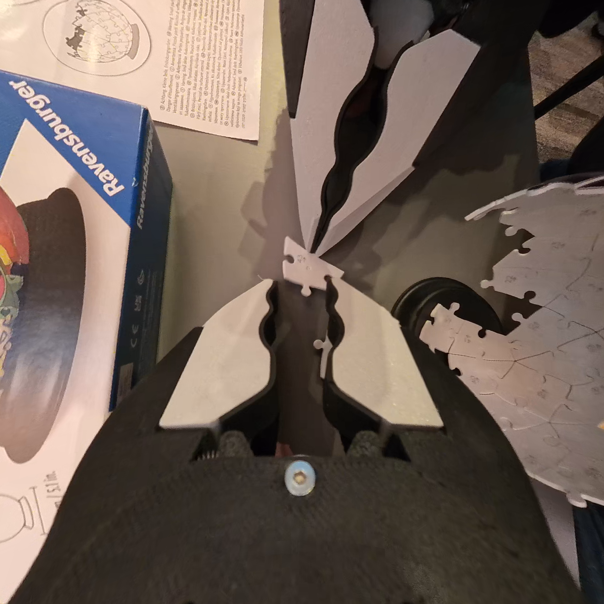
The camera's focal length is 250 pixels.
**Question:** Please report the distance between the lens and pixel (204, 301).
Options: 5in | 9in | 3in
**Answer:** 5in

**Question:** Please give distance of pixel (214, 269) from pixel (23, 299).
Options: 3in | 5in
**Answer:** 3in

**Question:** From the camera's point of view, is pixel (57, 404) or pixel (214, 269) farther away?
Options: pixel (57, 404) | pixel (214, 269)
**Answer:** pixel (214, 269)

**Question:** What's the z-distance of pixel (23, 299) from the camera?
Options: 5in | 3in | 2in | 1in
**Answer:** 3in

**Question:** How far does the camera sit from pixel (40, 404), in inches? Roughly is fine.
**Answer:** 3in

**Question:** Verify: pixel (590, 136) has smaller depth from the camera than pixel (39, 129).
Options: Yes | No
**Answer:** No

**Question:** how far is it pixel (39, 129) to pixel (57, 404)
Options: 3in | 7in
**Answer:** 3in

